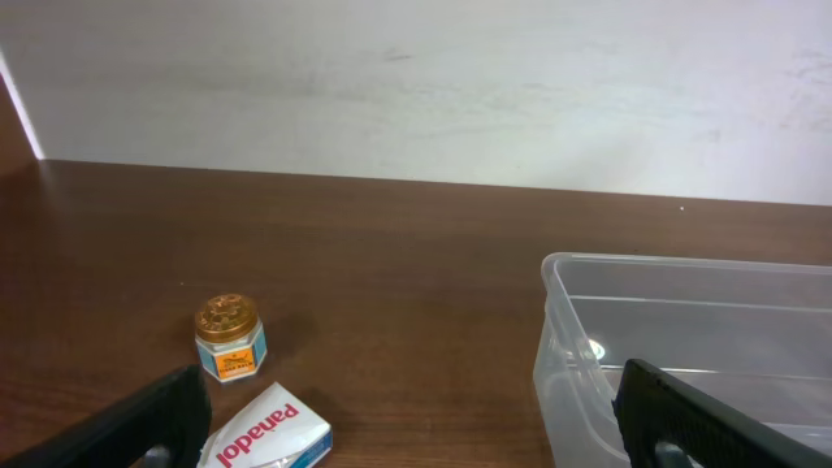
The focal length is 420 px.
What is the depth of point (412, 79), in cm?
56.4
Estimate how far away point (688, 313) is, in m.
0.295
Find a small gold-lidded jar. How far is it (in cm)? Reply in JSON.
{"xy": [229, 325], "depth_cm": 27.3}
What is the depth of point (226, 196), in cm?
54.4
